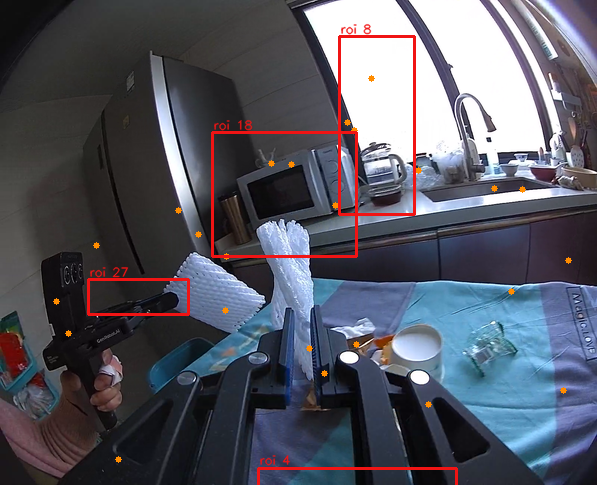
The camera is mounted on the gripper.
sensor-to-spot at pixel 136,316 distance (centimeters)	17.9
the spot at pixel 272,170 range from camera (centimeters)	84.3
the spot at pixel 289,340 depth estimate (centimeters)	9.0
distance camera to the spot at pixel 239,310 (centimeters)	27.5
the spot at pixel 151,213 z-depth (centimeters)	78.1
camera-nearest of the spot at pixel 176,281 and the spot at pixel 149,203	spot at pixel 176,281
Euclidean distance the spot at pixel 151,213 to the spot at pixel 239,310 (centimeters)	76.9
